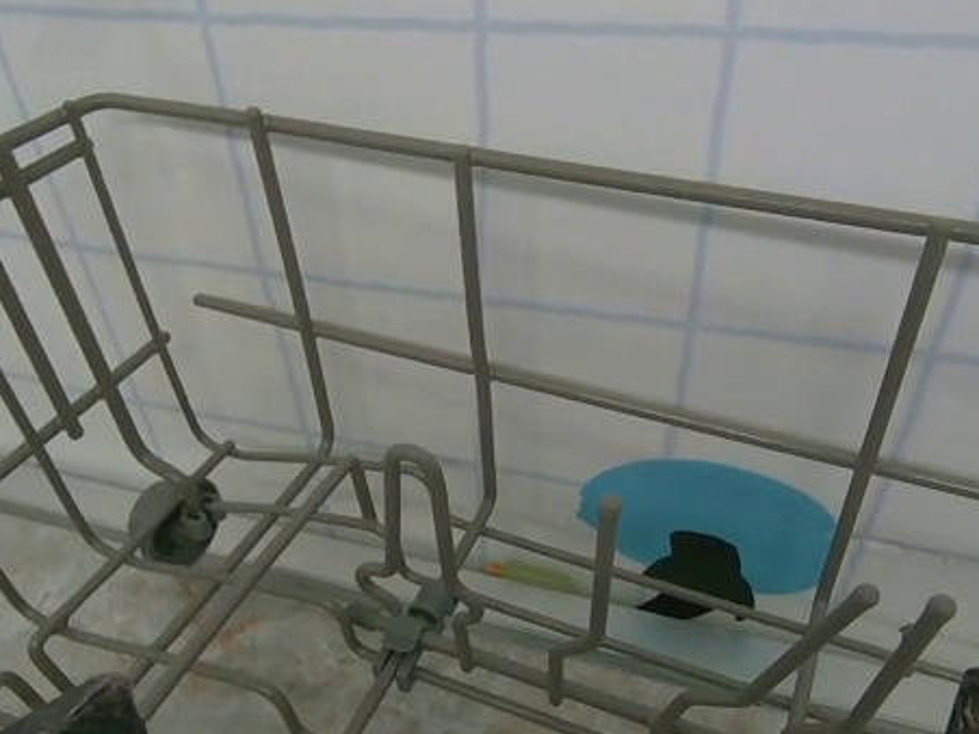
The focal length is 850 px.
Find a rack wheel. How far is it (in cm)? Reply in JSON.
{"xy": [183, 538], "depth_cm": 29.6}
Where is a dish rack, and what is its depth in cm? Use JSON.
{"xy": [414, 613], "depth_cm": 25.3}
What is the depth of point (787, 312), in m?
0.23
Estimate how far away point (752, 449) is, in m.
0.27
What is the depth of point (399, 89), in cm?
22.8
